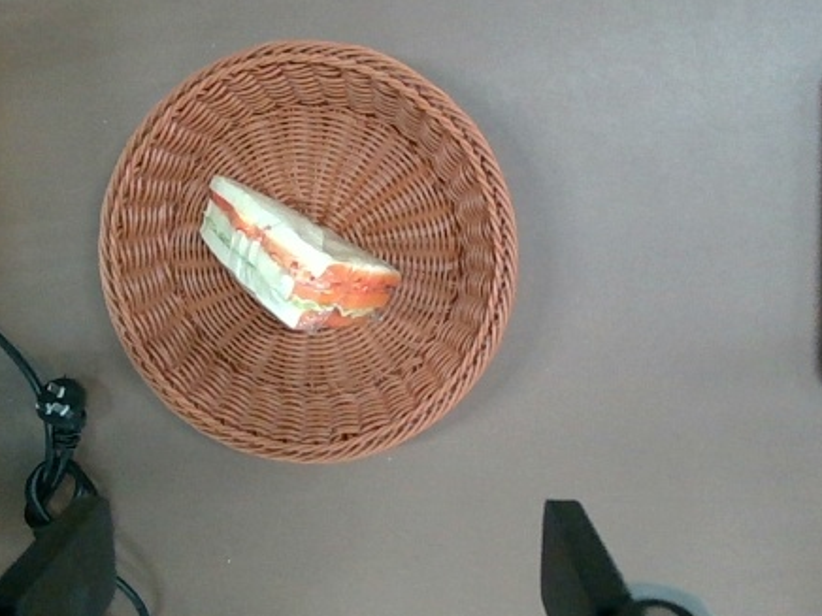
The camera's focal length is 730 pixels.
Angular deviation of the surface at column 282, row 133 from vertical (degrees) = 88
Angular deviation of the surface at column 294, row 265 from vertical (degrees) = 50
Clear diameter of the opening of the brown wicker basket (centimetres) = 27.4
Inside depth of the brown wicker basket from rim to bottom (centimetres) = 4.4
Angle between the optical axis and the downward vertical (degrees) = 9
